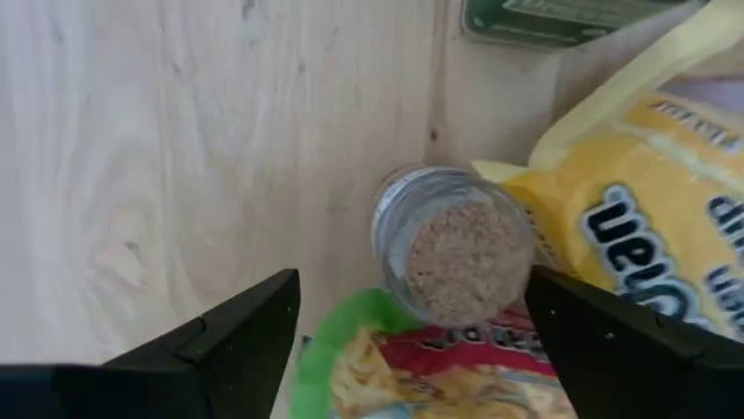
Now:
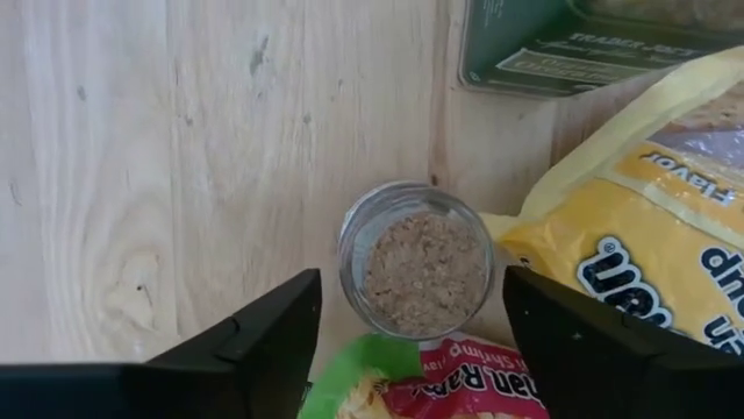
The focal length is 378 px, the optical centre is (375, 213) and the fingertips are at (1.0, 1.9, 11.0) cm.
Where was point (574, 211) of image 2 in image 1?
[581, 160]
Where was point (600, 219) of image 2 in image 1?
[606, 168]
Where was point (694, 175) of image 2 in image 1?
[704, 123]
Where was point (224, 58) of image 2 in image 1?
[215, 3]
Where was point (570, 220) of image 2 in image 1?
[576, 169]
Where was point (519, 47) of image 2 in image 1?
out of view
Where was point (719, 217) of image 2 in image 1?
[727, 164]
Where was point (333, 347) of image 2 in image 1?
[330, 303]
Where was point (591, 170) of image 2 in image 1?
[598, 119]
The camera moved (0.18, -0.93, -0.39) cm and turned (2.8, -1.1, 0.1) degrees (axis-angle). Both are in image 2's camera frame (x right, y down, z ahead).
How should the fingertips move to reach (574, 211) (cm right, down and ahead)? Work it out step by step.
Same point in image 1: (581, 160)
Lens distortion: small
Corrected for the turn = (581, 160) rotated by (-2.8, 1.1, -0.1) degrees = (589, 178)
Disparity in y = 178 − 211 = -33 px
Pixels from centre = 178 − 213 = -35 px
Depth = (focal length × move down − pixels from centre × move ahead) ÷ disparity = (378 × (-0.93) − (-35) × (-0.39)) ÷ (-33) = (-351.54 − 13.65) ÷ (-33) = -365.19 ÷ (-33) = 11.1 cm
Right of the camera = (x − centre x) × depth ÷ focal length = (574 − 375) × 11.1 ÷ 378 = 5.8 cm
Down from the camera = (y − centre y) × depth ÷ focal length = (211 − 213) × 11.1 ÷ 378 = -0.1 cm
Offset = (right, down, depth) − fingertips = (5.8, -0.1, 11.1) − (1.0, 1.9, 11.0) = (4.8, -2.0, 0.1) cm
Is that point where the fingertips would close? maybe
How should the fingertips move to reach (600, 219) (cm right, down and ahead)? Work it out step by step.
Same point in image 1: (606, 168)
Lens distortion: small
Corrected for the turn = (606, 168) rotated by (-2.8, 1.1, -0.1) degrees = (615, 186)
Disparity in y = 186 − 219 = -33 px
Pixels from centre = 186 − 213 = -27 px
Depth = (focal length × move down − pixels from centre × move ahead) ÷ disparity = (378 × (-0.93) − (-27) × (-0.39)) ÷ (-33) = (-351.54 − 10.53) ÷ (-33) = -362.07 ÷ (-33) = 11.0 cm
Right of the camera = (x − centre x) × depth ÷ focal length = (600 − 375) × 11.0 ÷ 378 = 6.5 cm
Down from the camera = (y − centre y) × depth ÷ focal length = (219 − 213) × 11.0 ÷ 378 = 0.2 cm
Offset = (right, down, depth) − fingertips = (6.5, 0.2, 11.0) − (1.0, 1.9, 11.0) = (5.5, -1.7, 0.0) cm
Is that point where the fingertips would close? no
